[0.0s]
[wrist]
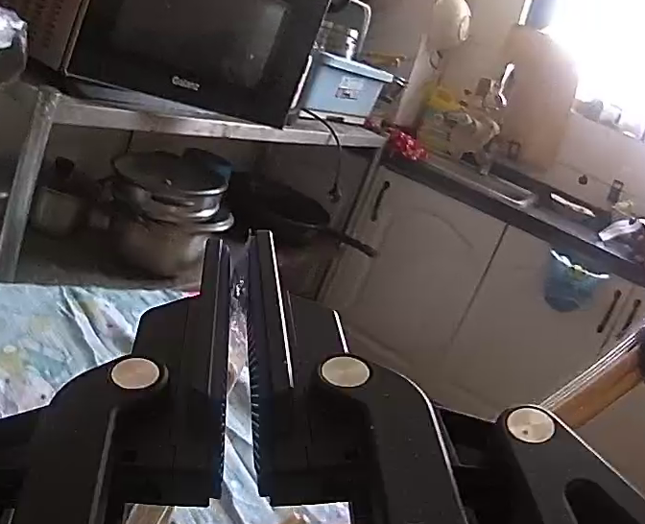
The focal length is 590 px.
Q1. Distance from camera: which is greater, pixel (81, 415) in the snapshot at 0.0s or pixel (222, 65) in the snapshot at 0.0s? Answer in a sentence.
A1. It's pixel (222, 65) in the snapshot at 0.0s.

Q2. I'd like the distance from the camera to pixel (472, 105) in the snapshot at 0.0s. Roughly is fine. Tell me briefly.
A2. 1.97 m from the camera.

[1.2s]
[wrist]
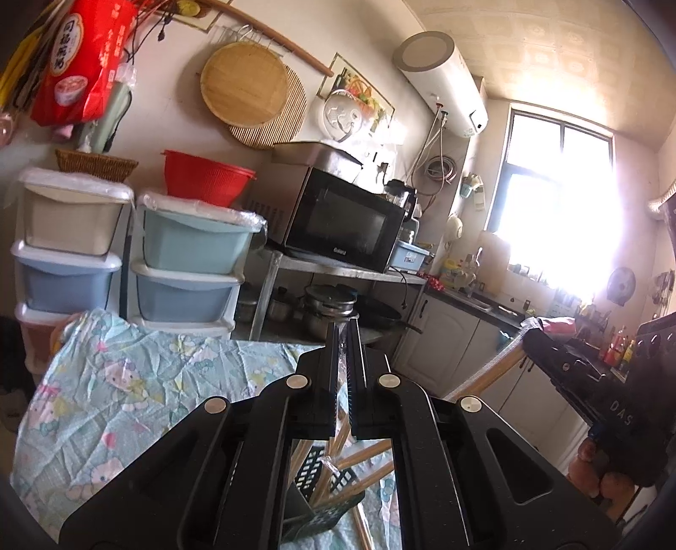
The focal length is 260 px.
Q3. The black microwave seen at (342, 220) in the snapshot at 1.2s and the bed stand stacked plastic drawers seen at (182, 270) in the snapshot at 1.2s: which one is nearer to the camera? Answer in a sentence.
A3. That's the bed stand stacked plastic drawers.

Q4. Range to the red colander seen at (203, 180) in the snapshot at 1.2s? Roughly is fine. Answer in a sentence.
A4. The red colander seen at (203, 180) in the snapshot at 1.2s sits about 0.55 m away.

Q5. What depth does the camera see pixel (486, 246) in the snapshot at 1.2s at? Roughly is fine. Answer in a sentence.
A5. That's 1.84 m.

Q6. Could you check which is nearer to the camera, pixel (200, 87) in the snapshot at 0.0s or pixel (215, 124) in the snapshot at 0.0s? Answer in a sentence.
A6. Pretty sure it's pixel (200, 87) in the snapshot at 0.0s.

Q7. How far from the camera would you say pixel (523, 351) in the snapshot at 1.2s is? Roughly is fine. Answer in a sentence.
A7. The depth is 0.14 m.

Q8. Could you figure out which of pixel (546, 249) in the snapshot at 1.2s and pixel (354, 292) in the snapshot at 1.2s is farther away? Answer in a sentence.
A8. Pixel (546, 249) in the snapshot at 1.2s lies farther out.

